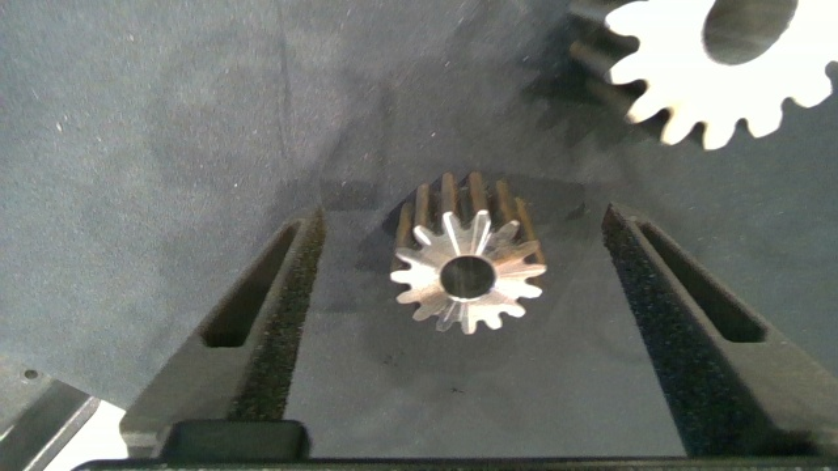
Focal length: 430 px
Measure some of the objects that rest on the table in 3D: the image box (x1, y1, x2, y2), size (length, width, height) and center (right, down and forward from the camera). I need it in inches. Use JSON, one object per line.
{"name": "small metal gear", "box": [390, 173, 546, 334], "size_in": [1.5, 1.5, 1.1], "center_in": [0.5, 0.1, 4.9]}

